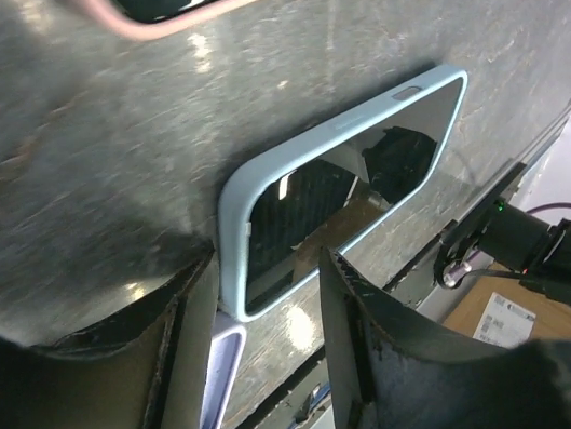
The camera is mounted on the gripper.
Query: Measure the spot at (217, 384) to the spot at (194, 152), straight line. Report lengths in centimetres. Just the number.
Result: 12.3
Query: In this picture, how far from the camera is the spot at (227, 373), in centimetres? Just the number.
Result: 19.1
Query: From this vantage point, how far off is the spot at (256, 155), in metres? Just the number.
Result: 0.141
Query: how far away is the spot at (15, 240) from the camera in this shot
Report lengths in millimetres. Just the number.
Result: 92
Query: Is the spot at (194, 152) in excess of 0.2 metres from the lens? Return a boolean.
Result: False
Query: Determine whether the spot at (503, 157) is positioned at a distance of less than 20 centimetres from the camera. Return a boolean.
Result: False
